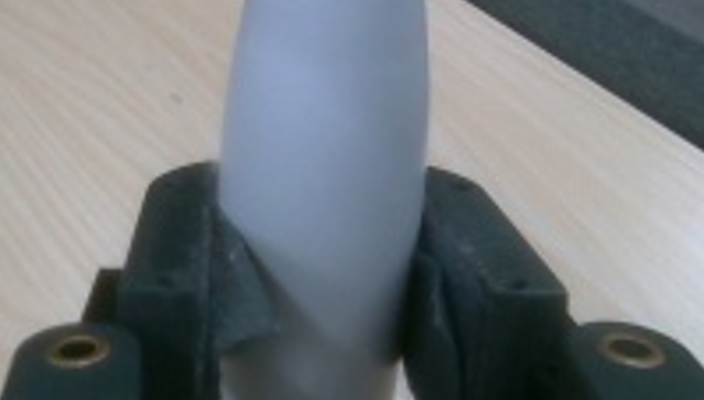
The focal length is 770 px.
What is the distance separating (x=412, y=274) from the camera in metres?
0.094

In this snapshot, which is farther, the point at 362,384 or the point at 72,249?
the point at 72,249

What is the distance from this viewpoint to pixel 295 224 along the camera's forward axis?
8.4 cm

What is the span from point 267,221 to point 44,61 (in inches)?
16.22

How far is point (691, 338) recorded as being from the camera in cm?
37.0

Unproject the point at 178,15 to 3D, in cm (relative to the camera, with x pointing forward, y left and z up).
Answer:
(48.8, 11.3, 12.0)

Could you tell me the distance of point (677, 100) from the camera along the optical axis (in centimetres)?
166.6

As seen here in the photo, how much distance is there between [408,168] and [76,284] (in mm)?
294

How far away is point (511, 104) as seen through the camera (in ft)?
1.515

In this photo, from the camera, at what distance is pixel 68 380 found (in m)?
0.063

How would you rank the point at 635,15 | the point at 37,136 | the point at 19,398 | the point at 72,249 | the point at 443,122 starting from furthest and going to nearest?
the point at 635,15
the point at 443,122
the point at 37,136
the point at 72,249
the point at 19,398

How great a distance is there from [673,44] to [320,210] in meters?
1.829

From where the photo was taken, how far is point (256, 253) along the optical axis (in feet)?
0.286

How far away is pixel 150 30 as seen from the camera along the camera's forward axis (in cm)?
47.5

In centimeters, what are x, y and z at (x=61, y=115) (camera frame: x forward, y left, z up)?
(41.8, 16.5, 4.8)

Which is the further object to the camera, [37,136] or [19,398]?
[37,136]

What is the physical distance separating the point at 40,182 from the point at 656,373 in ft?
1.198

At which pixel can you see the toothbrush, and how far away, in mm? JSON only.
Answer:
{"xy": [323, 157], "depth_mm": 82}
